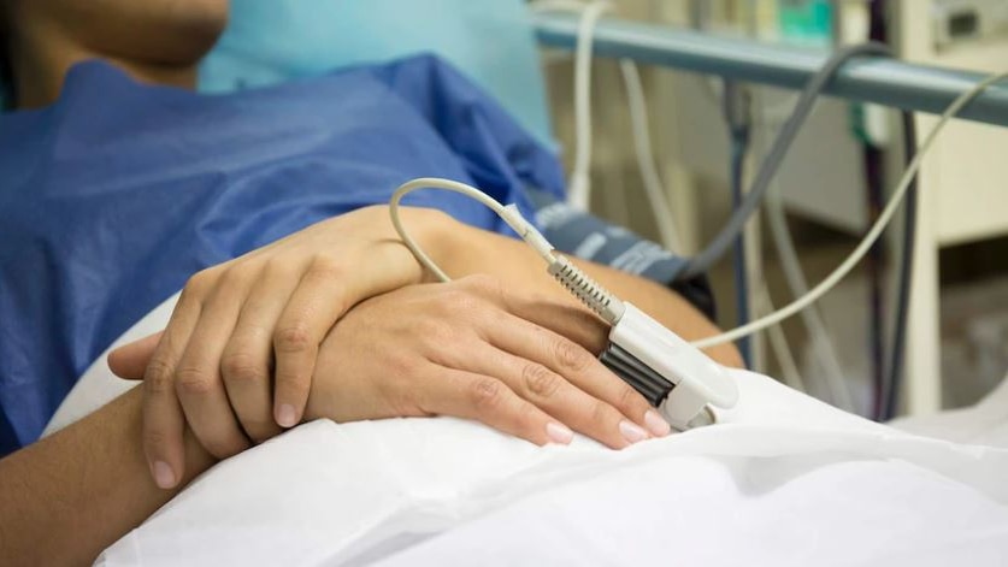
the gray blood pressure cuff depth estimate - 114 cm
